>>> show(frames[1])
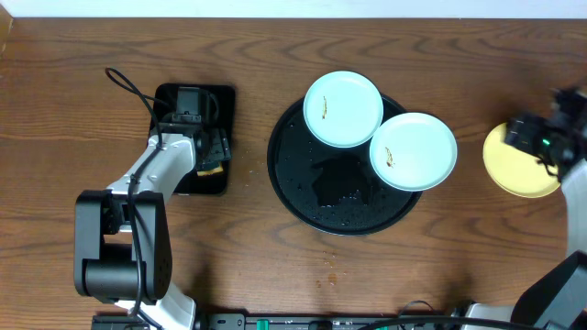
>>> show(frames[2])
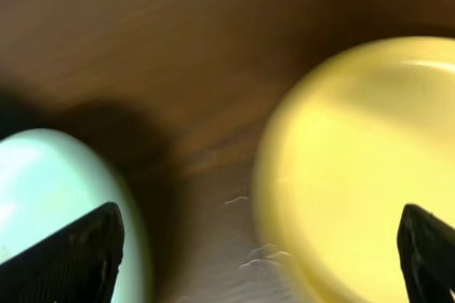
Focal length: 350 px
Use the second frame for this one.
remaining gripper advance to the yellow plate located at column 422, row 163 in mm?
114 millimeters.
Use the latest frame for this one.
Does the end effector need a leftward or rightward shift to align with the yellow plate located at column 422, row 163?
Right.
